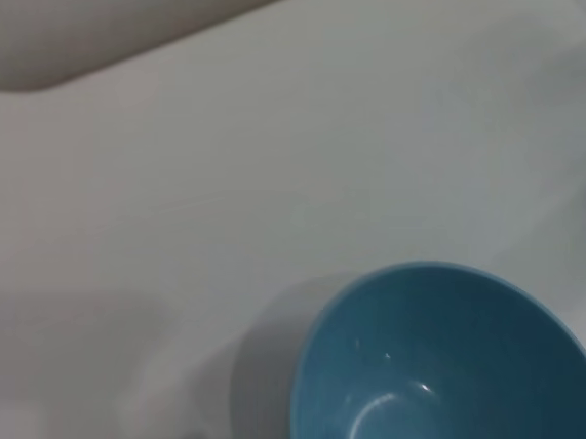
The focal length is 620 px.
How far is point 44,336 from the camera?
30.6cm

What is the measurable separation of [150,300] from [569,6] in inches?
16.98

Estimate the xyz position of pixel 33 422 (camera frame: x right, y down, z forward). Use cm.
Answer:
(-12.0, 9.4, 28.8)

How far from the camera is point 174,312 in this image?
32.7cm

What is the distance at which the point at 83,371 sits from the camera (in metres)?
0.30

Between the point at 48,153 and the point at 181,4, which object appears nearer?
the point at 48,153

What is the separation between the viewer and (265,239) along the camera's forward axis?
14.16 inches

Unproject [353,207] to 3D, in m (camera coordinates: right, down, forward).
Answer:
(0.037, -0.007, 0.384)

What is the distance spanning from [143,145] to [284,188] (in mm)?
88

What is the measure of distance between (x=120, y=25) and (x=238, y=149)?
0.470 ft

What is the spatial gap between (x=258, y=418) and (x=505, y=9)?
38.6 centimetres

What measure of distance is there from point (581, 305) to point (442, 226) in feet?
0.32

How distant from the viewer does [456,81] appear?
459mm

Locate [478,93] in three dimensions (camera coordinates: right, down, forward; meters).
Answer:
(0.134, -0.091, 0.457)

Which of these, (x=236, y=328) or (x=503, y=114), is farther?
(x=503, y=114)

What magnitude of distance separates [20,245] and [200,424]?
0.434 ft

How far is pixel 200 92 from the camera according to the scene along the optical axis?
1.325 feet

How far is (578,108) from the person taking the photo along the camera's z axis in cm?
47.3

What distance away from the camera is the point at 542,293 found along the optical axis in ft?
1.27

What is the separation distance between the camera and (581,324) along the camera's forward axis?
1.254ft

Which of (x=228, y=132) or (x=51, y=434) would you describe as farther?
(x=228, y=132)
